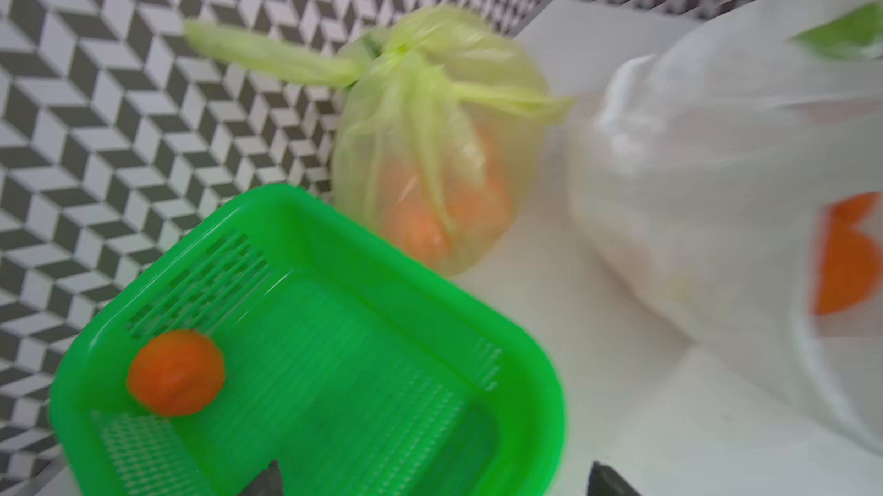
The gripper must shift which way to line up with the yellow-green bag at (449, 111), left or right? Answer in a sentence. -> The lateral correction needed for the yellow-green bag at (449, 111) is to the right.
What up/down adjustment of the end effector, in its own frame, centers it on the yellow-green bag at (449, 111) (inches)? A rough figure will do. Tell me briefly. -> Move the gripper 2 inches up.
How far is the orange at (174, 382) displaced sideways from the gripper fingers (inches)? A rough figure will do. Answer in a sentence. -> Taken left-right from the claw, the orange at (174, 382) is located 8 inches to the left.
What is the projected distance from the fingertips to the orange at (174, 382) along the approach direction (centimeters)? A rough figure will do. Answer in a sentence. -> Looking down the gripper's axis, the fingertips are behind the orange at (174, 382) by 18 centimeters.
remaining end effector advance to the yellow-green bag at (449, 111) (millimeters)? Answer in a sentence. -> Counting only the direction the gripper points, the yellow-green bag at (449, 111) is ahead of the jaw tips by 255 millimeters.
